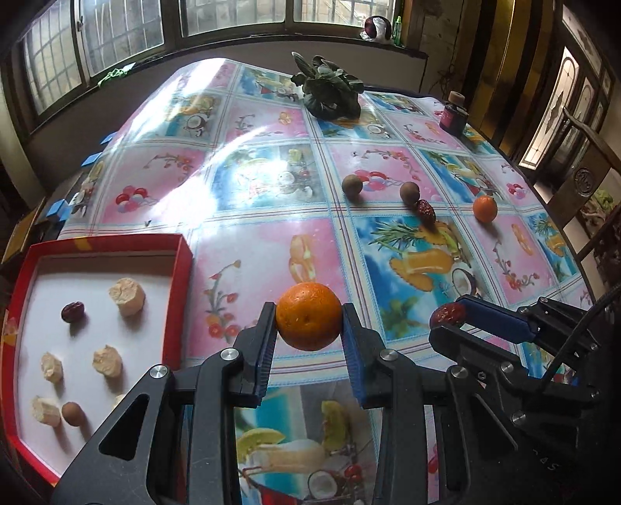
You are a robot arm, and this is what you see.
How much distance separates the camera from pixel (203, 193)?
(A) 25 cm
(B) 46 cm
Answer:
A
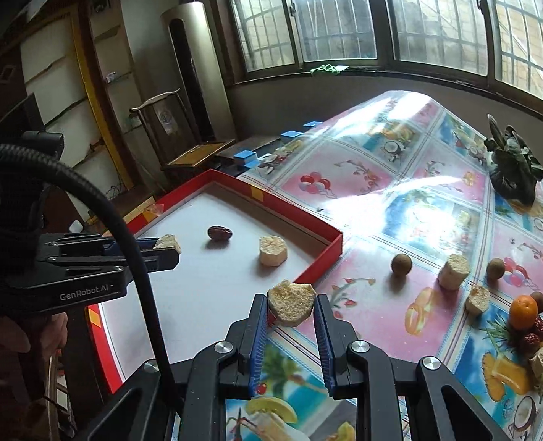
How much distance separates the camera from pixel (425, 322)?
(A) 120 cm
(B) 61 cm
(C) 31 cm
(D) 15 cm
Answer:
D
